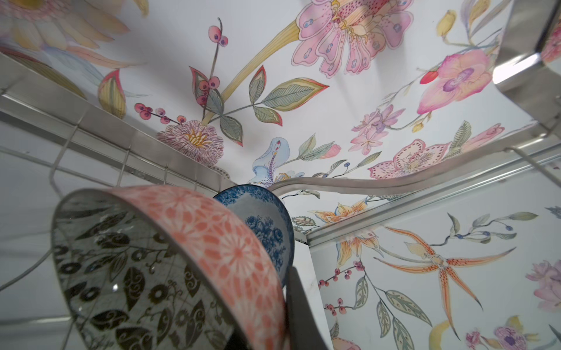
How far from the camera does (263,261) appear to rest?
0.225 feet

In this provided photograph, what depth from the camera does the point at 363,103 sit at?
0.28 metres

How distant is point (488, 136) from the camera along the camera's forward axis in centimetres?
37.6

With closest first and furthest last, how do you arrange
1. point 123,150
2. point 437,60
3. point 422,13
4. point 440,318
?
point 123,150 → point 422,13 → point 437,60 → point 440,318

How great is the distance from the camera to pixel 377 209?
0.53 m

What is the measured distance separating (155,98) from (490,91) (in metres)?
0.47

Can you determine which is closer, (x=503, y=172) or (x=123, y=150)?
(x=123, y=150)

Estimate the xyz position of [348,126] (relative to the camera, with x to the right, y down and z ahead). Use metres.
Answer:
(0.119, -0.059, 0.311)

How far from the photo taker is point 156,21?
17.1 centimetres

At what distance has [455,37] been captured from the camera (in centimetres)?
22.9

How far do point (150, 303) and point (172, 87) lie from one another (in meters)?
0.19

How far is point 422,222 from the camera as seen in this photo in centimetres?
49.1

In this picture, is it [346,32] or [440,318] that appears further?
[440,318]

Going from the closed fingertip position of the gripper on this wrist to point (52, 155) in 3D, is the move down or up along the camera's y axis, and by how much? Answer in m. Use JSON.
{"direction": "up", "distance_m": 0.057}

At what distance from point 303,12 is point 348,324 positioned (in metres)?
0.61

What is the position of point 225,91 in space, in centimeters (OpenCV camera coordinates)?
(-5.7, -8.3, 23.3)

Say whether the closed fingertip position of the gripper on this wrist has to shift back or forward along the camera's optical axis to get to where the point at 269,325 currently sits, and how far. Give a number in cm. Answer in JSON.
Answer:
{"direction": "back", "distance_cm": 3.5}

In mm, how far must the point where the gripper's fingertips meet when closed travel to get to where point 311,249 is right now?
567

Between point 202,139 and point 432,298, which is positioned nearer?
point 202,139

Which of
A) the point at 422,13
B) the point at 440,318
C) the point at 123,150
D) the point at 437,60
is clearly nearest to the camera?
the point at 123,150

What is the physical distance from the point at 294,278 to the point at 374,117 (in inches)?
11.48

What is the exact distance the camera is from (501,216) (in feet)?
1.38

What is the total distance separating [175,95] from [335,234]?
1.736 feet

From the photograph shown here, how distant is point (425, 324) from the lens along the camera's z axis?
41.6 centimetres

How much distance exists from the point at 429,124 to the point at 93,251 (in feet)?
1.44

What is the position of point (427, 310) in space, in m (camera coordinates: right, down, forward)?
(0.334, 0.295, 0.422)

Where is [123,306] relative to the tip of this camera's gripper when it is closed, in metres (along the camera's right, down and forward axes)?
(-0.085, 0.026, 0.018)
